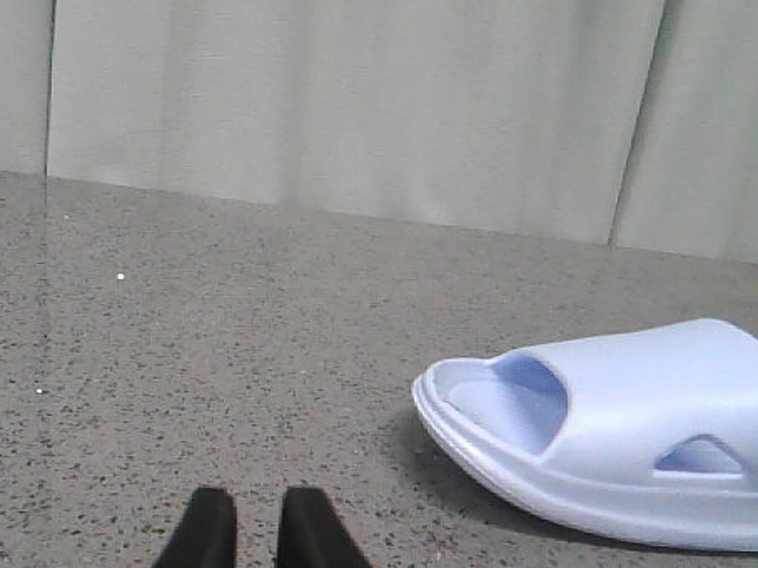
Question: Is the slipper at pixel (x=651, y=436) to the gripper's left or to its right?
Answer: Right

Question: How far ahead along the tool axis is the slipper at pixel (x=651, y=436) from the TCP?
Answer: 14.2 centimetres

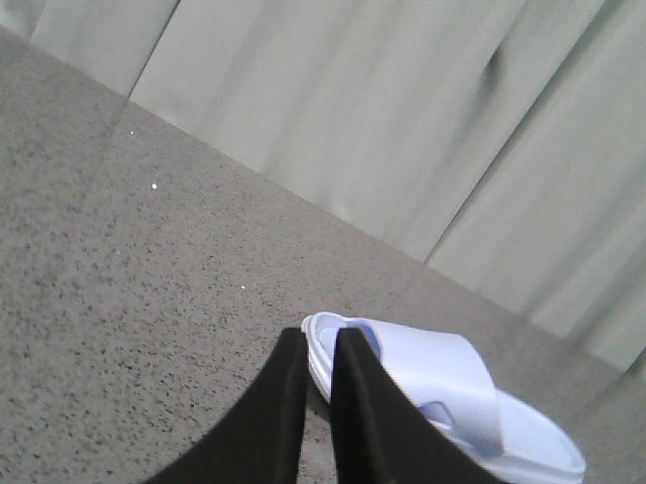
Question: Is the slipper at pixel (x=438, y=370) to the gripper's left or to its right?
Answer: Right

Question: How far ahead along the tool axis is the slipper at pixel (x=438, y=370) from the TCP?
Answer: 17.0 centimetres

